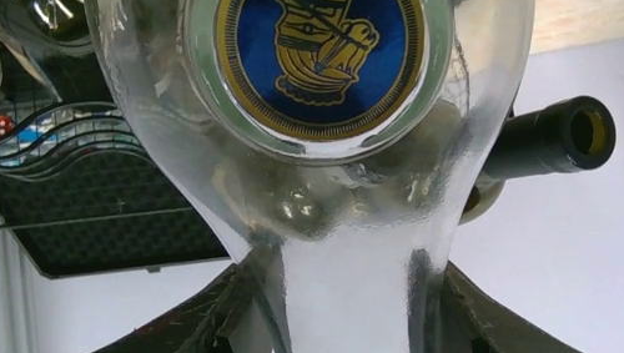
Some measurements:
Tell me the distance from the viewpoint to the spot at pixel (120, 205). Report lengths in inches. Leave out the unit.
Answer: 29.2
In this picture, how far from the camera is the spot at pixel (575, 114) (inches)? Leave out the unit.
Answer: 8.0
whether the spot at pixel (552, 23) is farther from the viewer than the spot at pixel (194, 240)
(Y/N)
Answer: N
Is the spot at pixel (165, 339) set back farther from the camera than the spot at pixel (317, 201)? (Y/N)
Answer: N
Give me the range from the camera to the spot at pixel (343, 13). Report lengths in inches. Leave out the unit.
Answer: 3.8
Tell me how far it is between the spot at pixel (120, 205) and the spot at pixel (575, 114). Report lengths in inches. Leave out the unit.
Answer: 25.5
